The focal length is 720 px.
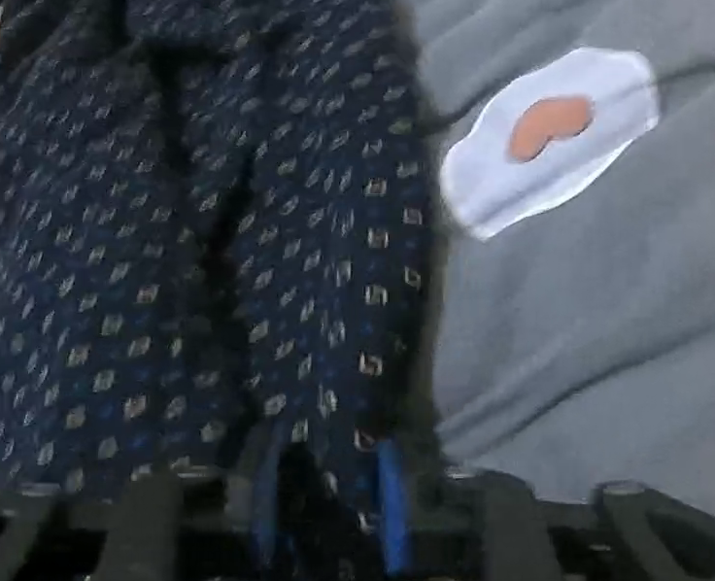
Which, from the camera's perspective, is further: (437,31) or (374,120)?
(437,31)

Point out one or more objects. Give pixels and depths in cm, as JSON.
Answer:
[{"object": "shirt", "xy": [146, 202], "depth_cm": 22.0}]

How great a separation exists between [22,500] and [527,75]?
0.18 m

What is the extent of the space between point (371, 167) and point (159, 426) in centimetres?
9.0

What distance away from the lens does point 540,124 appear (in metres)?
0.19

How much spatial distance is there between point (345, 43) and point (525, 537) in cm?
20.9

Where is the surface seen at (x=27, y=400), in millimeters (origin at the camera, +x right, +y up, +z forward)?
(-95, -33, 193)

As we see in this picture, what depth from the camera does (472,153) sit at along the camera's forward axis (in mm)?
201

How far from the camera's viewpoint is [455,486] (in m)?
0.10

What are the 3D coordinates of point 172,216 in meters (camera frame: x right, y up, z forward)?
(-0.056, 0.023, 0.215)

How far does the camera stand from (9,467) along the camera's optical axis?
0.18m

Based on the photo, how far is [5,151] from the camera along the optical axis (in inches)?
11.75

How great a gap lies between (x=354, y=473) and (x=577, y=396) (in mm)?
47

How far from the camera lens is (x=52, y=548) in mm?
74

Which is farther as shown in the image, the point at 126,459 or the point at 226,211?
the point at 226,211

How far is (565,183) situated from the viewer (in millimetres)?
174

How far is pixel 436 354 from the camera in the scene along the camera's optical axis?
6.49 inches

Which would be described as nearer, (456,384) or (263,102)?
(456,384)
